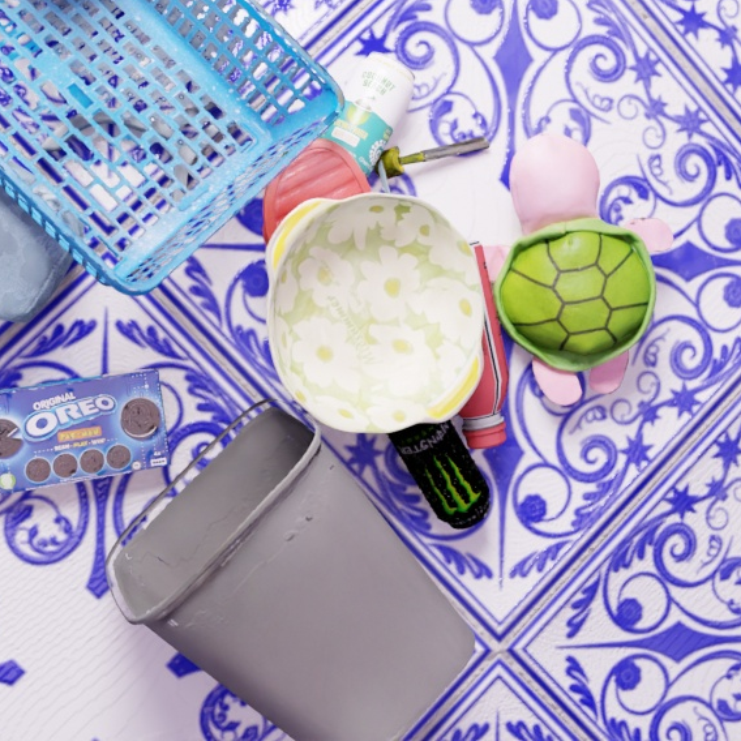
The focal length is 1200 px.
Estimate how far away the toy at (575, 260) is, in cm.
104.2
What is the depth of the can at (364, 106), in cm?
101.7
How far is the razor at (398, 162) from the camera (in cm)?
104.6
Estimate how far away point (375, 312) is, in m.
0.92
